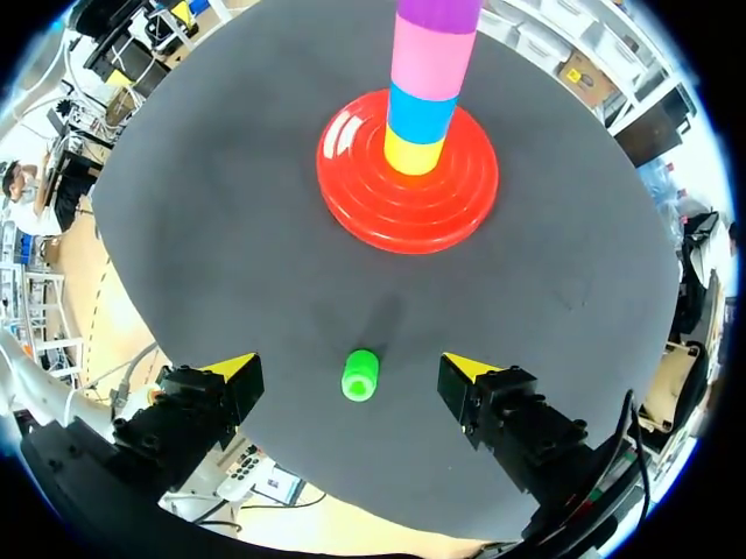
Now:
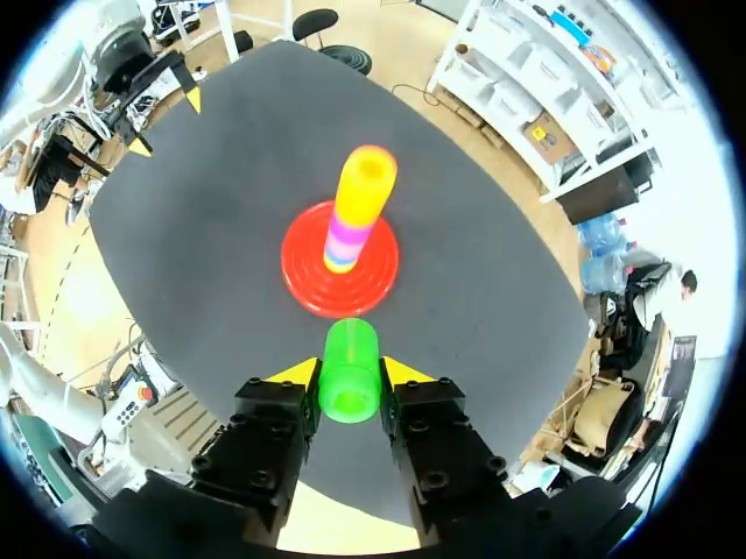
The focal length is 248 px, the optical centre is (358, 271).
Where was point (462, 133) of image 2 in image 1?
hidden
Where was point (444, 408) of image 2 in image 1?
on the gripper
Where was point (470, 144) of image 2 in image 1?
hidden
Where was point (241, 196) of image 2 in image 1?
[255, 117]
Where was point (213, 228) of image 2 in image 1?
[220, 163]
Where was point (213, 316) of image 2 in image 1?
[222, 280]
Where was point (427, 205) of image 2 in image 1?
[506, 103]
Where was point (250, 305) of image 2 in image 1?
[273, 255]
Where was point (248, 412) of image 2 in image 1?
on the gripper
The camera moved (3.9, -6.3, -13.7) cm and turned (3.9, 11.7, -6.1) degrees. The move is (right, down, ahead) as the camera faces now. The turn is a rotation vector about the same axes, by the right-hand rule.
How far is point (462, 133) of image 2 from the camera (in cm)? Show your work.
In image 1: hidden, so can't triangulate
Estimated depth ≈ 130.2 cm
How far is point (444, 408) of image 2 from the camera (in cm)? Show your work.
In image 1: it moves with the camera, so can't triangulate
Estimated depth ≈ 7.3 cm
